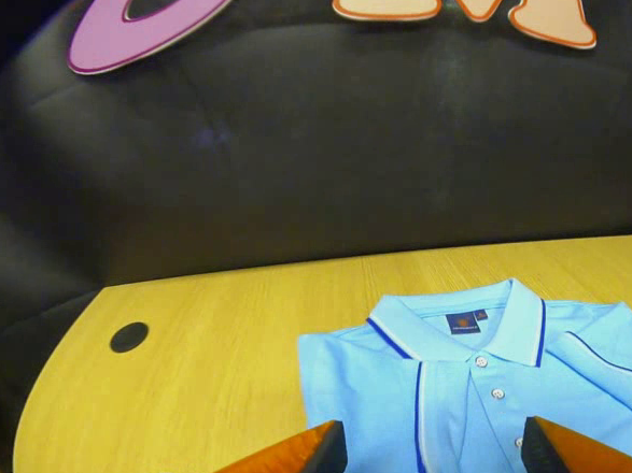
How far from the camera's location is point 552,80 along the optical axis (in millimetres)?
309

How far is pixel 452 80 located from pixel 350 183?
0.175 m

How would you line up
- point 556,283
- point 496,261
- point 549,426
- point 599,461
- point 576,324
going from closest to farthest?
point 599,461, point 549,426, point 576,324, point 556,283, point 496,261

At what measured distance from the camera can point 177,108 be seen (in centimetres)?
34.6

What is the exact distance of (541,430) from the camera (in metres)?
0.094

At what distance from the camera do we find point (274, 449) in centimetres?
10.9

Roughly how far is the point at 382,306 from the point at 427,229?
0.158m

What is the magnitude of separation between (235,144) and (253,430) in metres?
0.308

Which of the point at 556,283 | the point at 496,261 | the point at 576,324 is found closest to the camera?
the point at 576,324

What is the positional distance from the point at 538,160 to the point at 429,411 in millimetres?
359

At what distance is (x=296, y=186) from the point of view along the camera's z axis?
38.2 cm

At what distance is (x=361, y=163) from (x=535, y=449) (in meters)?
0.339

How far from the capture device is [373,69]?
0.328m

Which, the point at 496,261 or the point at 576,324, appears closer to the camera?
the point at 576,324

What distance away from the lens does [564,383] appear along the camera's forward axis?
0.168 meters

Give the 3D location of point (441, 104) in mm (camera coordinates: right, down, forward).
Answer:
(123, -170, 339)

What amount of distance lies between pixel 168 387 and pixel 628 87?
2.164 feet

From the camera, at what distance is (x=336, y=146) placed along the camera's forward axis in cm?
36.3

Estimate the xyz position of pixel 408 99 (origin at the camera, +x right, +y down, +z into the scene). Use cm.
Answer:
(8.6, -17.2, 33.9)

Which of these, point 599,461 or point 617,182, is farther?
point 617,182

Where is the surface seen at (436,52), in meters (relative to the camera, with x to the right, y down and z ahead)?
(0.106, -0.237, 0.315)

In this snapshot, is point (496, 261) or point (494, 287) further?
point (496, 261)

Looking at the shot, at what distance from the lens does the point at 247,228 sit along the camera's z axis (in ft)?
1.323
